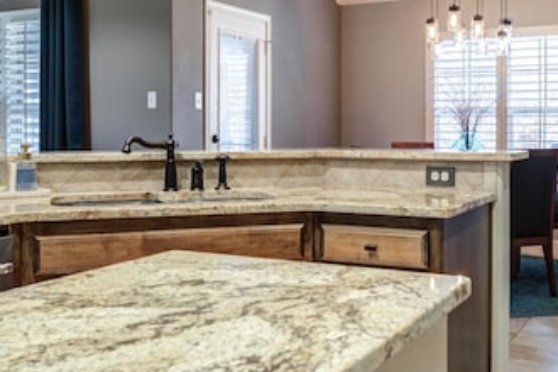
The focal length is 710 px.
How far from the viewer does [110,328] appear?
0.99 m

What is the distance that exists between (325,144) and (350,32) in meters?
1.18

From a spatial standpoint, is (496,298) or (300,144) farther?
(300,144)

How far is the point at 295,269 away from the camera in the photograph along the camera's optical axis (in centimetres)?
135

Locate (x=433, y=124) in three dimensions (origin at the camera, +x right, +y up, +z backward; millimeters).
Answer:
(1484, 592, -6683)

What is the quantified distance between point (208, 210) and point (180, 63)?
2.43m

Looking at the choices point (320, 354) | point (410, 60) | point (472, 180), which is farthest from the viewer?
point (410, 60)

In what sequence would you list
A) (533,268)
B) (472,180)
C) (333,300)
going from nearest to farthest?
(333,300), (472,180), (533,268)

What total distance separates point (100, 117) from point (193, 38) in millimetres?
858

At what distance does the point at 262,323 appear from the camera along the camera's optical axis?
3.27 ft

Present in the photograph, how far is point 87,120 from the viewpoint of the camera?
5.02 m

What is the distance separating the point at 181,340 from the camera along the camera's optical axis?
0.93m

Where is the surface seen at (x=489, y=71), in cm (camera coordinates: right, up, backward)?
(194, 105, -635)

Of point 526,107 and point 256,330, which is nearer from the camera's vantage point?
point 256,330

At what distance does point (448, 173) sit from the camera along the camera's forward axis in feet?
9.03

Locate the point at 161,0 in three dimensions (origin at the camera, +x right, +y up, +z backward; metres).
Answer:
(-0.77, 1.22, -4.62)

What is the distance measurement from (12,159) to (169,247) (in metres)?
0.74

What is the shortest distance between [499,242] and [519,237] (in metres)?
2.24

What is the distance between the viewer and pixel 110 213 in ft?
7.99

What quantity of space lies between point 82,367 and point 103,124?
169 inches

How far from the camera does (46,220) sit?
2383 millimetres

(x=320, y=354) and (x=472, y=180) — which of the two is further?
(x=472, y=180)

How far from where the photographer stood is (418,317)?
3.39 feet
